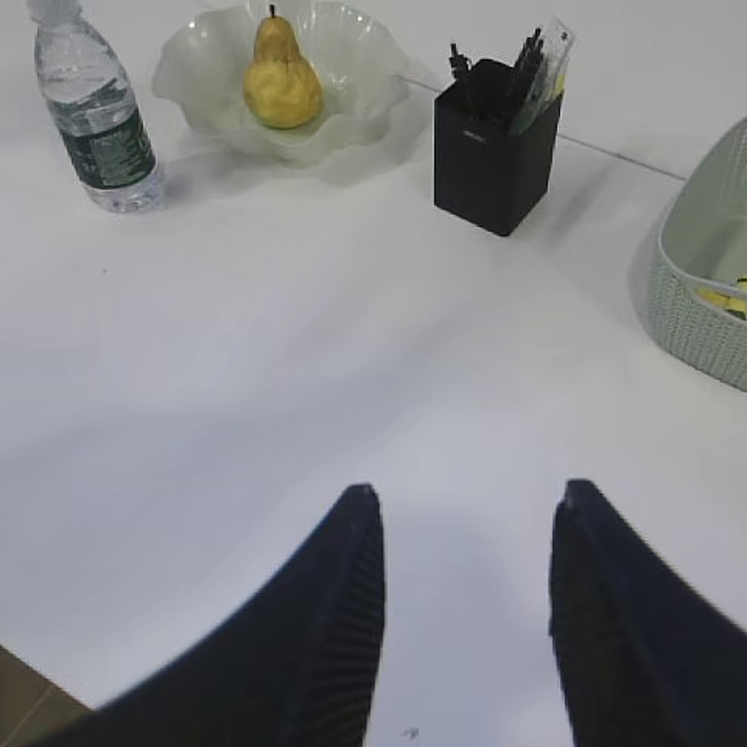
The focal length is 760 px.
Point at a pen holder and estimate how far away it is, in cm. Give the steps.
Pixel: (490, 171)
Endpoints: (478, 224), (504, 66)
Apparent size = sqrt((504 - 478)^2 + (224 - 66)^2) = 160 px
Physical size ≈ 12.4 cm
Depth = focal length * physical size / apparent size = 760 * 12.4 / 160 = 58.9 cm
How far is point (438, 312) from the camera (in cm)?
57.5
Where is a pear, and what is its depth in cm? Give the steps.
Pixel: (284, 92)
Endpoints: (244, 87), (302, 57)
Apparent size = sqrt((302 - 244)^2 + (87 - 57)^2) = 65 px
Physical size ≈ 5.7 cm
Depth = focal length * physical size / apparent size = 760 * 5.7 / 65 = 66.6 cm
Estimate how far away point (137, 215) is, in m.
0.628
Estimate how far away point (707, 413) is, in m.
0.526
